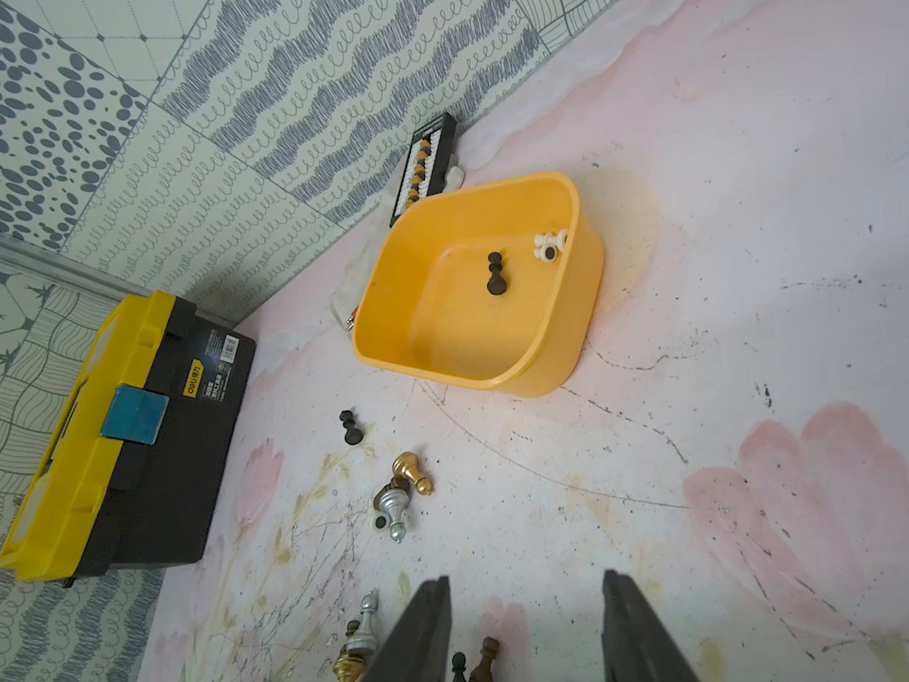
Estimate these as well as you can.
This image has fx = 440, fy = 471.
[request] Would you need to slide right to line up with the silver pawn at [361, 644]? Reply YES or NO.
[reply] NO
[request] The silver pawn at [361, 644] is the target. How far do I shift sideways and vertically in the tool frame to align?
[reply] left: 0.126 metres, down: 0.264 metres
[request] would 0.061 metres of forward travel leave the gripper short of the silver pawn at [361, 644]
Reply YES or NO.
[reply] YES
